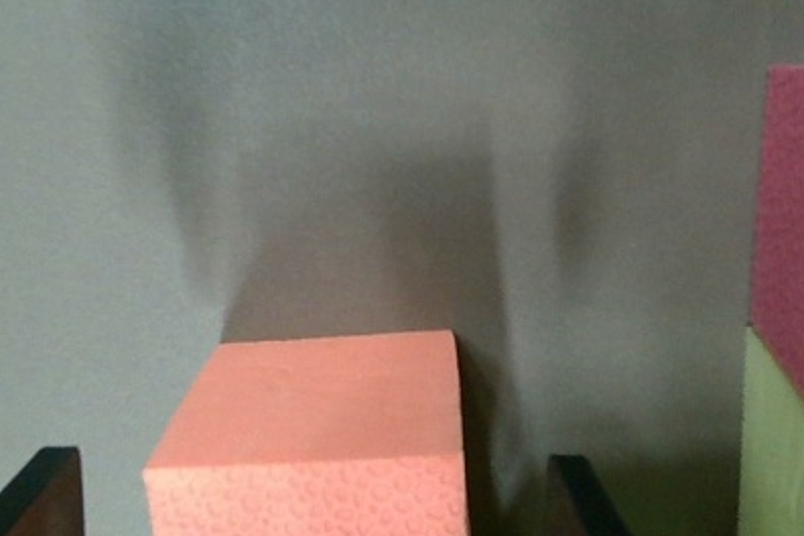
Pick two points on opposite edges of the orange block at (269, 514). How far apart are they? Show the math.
Physical size ≈ 5.7 cm
Edges: (151, 522), (467, 501)
Size in the image = sqrt((467 - 151)^2 + (522 - 501)^2) = 317 px
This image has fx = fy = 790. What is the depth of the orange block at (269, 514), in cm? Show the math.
Depth = focal length * physical size / size in the image = 790 * 5.7 / 317 = 14.2 cm
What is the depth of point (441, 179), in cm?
18.5
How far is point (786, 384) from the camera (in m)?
0.159
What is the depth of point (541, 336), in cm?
19.0
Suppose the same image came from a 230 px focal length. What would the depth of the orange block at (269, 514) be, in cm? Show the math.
Depth = focal length * physical size / size in the image = 230 * 5.7 / 317 = 4.1 cm
